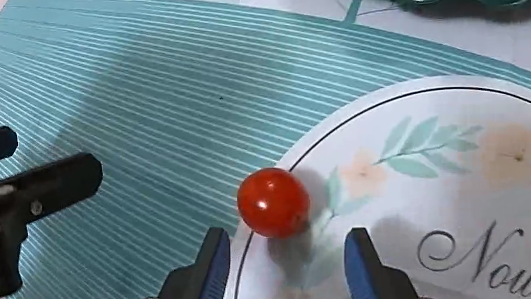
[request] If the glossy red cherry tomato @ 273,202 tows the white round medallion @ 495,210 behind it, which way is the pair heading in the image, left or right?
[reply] left
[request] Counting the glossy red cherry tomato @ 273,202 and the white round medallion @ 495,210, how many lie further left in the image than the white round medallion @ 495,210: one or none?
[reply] one
